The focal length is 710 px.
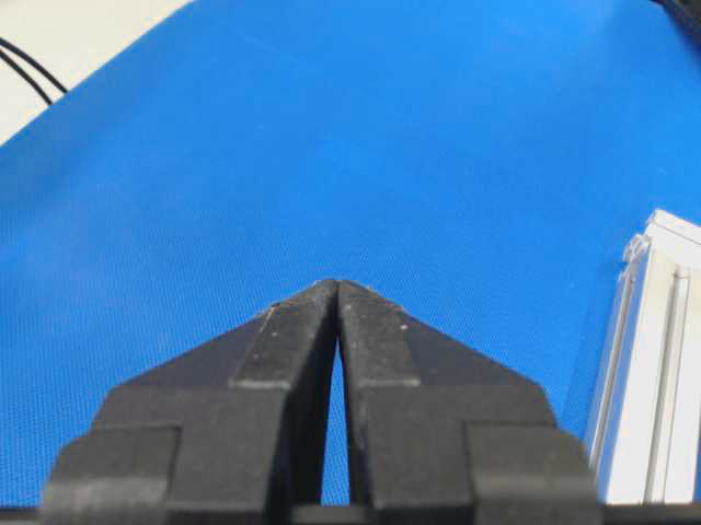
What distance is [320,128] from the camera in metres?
0.362

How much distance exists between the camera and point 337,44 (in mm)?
414

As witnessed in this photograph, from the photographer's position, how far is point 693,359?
0.998ft

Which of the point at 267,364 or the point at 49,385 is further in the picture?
the point at 49,385

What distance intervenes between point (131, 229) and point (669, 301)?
238 mm

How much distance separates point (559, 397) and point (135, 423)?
0.239m

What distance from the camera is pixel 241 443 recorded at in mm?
70

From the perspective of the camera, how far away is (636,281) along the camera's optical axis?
1.064 feet

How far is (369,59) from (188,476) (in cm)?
37.4

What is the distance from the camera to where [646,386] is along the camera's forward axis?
0.937 feet

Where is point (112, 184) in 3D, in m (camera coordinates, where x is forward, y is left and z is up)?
(0.308, 0.101, 0.038)

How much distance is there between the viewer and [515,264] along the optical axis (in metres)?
0.328

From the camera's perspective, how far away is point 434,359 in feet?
0.306

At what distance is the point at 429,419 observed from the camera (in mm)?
75

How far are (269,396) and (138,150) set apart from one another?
271mm

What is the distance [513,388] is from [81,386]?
0.657 ft

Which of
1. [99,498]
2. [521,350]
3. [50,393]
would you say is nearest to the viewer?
[99,498]

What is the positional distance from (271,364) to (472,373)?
2.5 cm

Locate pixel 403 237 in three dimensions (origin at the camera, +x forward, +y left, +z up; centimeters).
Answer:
(32.4, -2.6, 1.6)

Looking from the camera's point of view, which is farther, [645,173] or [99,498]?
[645,173]

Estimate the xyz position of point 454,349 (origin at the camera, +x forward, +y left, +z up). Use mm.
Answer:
(99, -15, -11)

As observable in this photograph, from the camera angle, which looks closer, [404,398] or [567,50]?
[404,398]

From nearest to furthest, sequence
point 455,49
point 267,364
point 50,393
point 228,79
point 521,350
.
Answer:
1. point 267,364
2. point 50,393
3. point 521,350
4. point 228,79
5. point 455,49
